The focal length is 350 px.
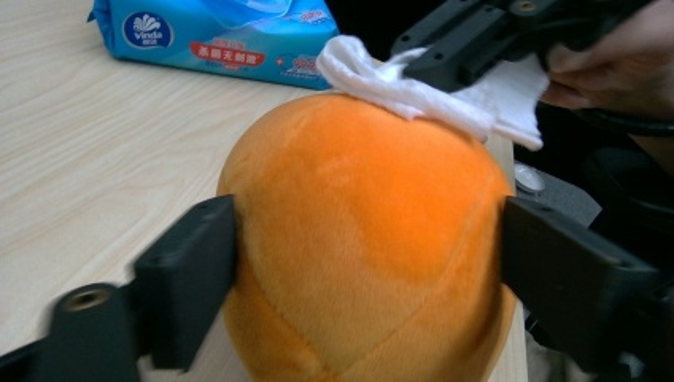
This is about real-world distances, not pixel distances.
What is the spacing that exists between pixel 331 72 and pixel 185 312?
0.084 m

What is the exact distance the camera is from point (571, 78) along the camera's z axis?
0.171 metres

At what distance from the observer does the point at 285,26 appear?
0.952 ft

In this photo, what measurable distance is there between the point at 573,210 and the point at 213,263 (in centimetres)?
168.6

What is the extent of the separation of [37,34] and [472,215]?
36.4 cm

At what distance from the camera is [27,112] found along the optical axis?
21.8 cm

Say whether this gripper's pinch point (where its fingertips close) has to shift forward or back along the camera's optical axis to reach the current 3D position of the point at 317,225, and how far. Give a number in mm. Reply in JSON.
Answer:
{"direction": "back", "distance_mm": 32}

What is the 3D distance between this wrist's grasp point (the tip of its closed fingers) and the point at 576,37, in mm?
92

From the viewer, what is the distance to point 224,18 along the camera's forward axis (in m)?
0.272

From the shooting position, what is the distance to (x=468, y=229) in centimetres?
8.6

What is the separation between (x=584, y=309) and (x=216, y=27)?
11.60 inches

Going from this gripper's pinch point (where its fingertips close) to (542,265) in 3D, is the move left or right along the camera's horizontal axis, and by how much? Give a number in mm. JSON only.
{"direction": "right", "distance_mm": 37}

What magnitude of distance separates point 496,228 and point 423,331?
0.110 ft

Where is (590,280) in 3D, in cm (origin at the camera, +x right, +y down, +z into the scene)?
(4.9, 1.7, 6.6)

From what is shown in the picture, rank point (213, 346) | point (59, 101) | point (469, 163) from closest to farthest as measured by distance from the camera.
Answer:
point (469, 163)
point (213, 346)
point (59, 101)

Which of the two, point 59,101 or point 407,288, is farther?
point 59,101

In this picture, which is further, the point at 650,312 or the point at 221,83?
the point at 221,83

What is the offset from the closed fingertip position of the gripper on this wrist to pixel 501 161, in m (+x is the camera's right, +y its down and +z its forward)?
(0.152, -0.035, 0.224)

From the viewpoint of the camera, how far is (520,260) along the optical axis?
0.085 meters

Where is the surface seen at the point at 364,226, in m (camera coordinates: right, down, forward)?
(0.008, 0.010, 0.092)

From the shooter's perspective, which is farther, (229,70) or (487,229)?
(229,70)

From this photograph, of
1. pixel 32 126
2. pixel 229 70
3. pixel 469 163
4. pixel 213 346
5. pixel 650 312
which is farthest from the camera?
pixel 229 70

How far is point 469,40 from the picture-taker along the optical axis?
0.109 meters

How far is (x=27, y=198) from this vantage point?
178 millimetres

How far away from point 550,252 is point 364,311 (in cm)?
4.6

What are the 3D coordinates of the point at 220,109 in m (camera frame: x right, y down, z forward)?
(-0.092, -0.065, 0.275)

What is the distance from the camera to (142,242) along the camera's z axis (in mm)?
178
